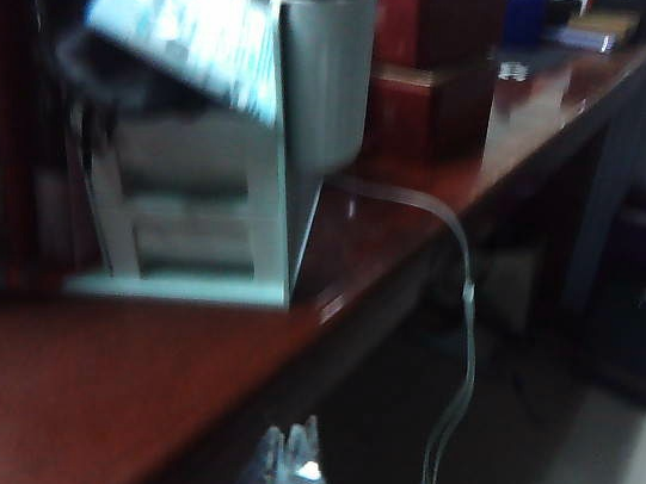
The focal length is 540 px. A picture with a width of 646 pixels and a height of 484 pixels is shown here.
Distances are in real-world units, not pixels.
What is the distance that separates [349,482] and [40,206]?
914 millimetres

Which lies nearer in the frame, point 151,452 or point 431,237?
point 151,452

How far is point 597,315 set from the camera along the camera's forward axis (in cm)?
129.5

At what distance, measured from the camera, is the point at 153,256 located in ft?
1.192

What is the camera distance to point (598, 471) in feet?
3.610

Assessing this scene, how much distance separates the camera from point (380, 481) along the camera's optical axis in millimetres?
1088

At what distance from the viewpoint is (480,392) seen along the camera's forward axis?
1290mm

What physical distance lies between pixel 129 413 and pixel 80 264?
13.7cm

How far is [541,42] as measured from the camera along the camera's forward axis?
3.729 ft

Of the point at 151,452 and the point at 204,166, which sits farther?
the point at 204,166

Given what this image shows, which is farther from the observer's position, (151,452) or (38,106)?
(38,106)

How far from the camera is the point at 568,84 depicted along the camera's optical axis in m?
0.848

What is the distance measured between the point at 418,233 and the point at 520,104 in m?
0.412

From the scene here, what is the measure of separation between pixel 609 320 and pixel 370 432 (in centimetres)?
62.3

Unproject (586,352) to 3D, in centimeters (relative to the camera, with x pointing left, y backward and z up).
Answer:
(-63.3, -130.5, -26.5)

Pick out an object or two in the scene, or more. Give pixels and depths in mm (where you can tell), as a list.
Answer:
- pen cup [325, 78]: 289 mm
- clear cable [471, 326]

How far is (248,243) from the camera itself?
34.8 centimetres

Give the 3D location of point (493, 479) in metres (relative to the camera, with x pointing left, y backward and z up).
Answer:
(-0.339, -1.088, -0.472)
